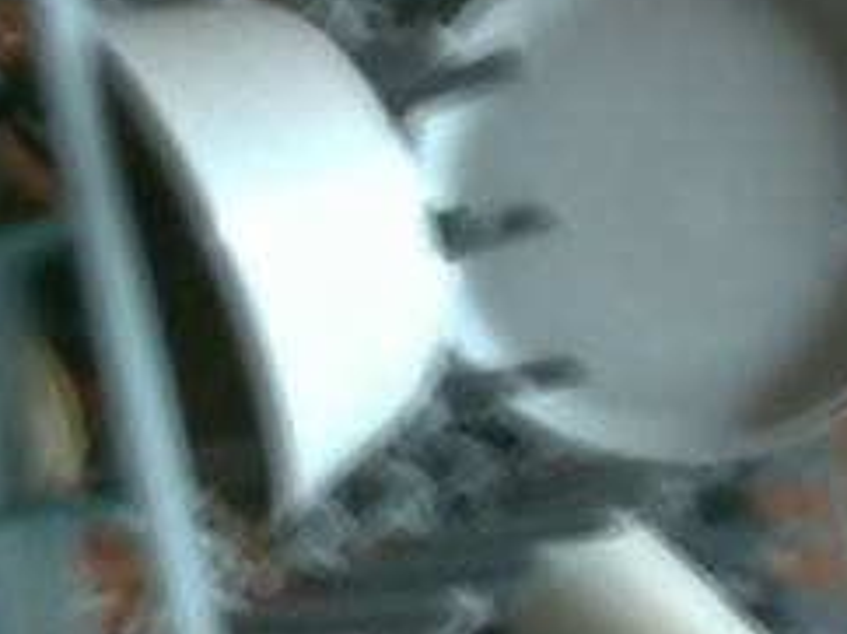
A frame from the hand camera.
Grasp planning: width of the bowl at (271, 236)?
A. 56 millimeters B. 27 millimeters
A
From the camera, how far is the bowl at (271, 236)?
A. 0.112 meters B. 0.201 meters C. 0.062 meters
B
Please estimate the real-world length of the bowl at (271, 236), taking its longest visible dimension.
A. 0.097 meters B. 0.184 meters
A
